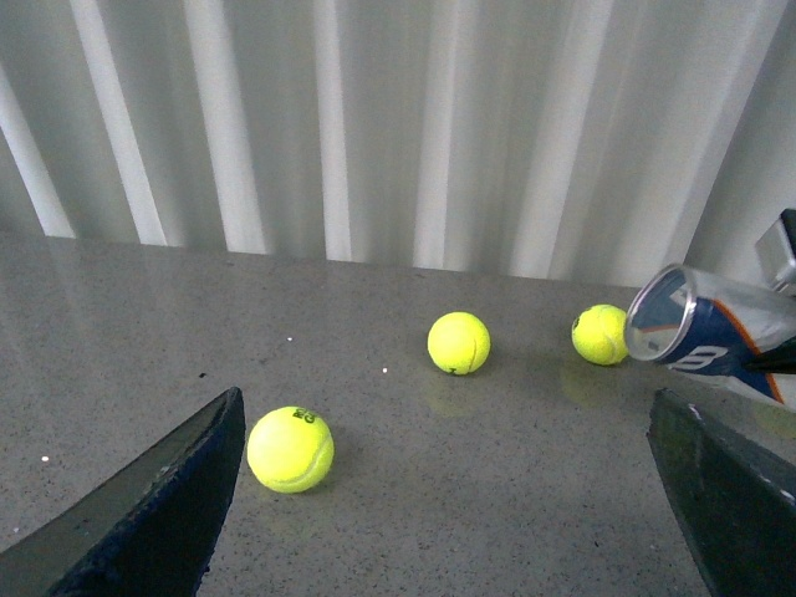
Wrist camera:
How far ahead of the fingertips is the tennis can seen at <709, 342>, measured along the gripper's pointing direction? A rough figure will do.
19 cm ahead.
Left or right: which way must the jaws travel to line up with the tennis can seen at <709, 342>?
Should be right.
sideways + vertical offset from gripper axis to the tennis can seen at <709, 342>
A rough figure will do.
You'd move 20 cm right and 12 cm down.
